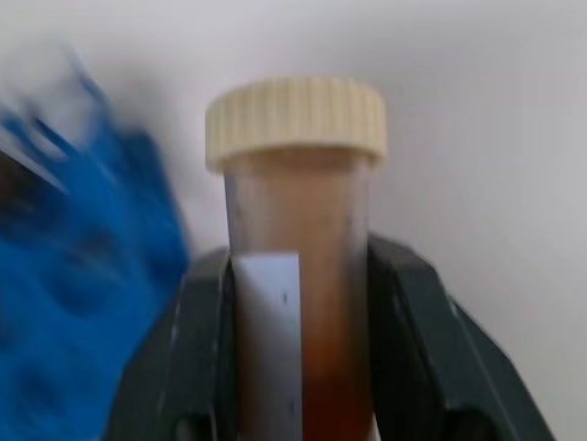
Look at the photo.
How far back from the lens is the brown tube seen at (302, 290) in m? Format: JSON
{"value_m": 0.077}

quick check: the spot at pixel (289, 254) or the spot at pixel (0, 430) closer to cam? Format: JSON
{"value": "spot at pixel (289, 254)"}

Estimate the distance between the camera and the spot at pixel (259, 370). Give it in m. Format: JSON
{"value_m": 0.078}

